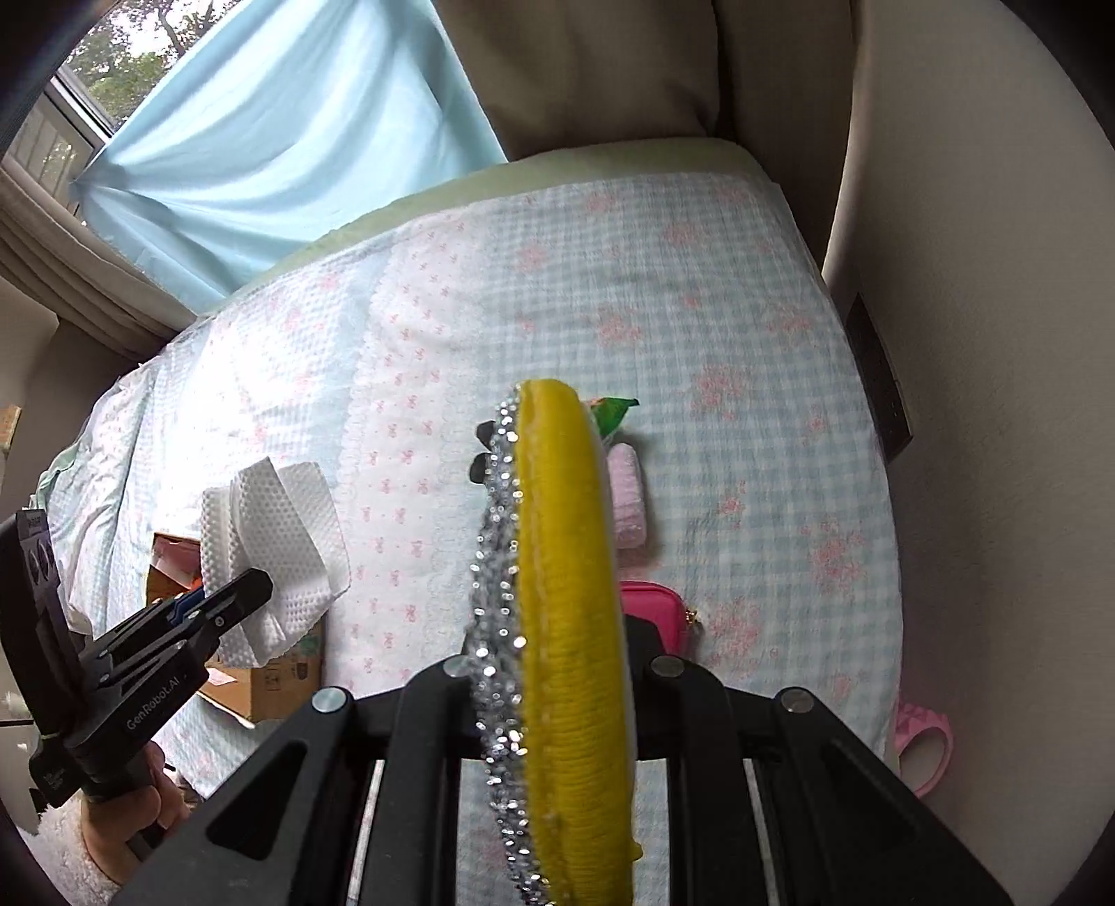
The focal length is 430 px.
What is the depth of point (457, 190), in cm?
56.1
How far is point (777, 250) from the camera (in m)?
0.364
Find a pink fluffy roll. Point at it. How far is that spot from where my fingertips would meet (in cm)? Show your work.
Where the fingertips would meet: pixel (563, 594), depth ≈ 12.9 cm
Pink fluffy roll: pixel (626, 499), depth ≈ 30.1 cm
Ahead = object depth − fingertip depth = 30.1 − 12.9 = 17.2 cm
Right of the fingertips ≈ 4.6 cm
Down from the fingertips ≈ -2.0 cm
Straight-line distance = √(ahead² + right² + down²) = √(17.2² + 4.6² + (-2.0)²) = 17.9 cm
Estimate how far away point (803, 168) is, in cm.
45.3
